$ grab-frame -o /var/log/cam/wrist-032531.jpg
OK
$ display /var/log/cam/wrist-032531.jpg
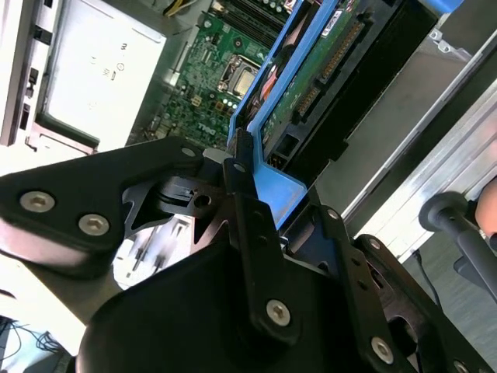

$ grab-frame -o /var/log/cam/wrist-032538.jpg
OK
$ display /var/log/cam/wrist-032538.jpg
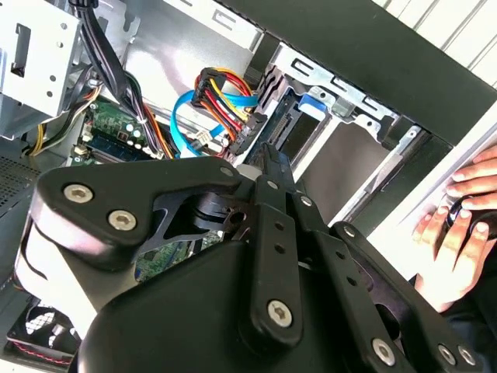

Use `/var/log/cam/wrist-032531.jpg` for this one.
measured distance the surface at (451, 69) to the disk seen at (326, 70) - 24.3 centimetres
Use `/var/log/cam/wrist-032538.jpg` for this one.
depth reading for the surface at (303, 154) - 21.1 centimetres
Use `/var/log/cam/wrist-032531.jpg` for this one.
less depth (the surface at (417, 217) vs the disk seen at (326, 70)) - the disk seen at (326, 70)
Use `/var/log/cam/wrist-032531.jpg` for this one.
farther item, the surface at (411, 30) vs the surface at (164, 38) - the surface at (164, 38)
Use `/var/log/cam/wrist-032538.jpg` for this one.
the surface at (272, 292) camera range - 6.8 centimetres
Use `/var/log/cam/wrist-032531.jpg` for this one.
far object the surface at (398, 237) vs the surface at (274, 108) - the surface at (398, 237)
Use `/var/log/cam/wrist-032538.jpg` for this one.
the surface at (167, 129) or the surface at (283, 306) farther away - the surface at (167, 129)
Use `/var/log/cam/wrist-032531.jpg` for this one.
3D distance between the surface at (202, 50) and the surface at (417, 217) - 45.2 centimetres
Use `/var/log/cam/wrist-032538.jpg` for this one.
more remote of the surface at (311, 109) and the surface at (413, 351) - the surface at (311, 109)
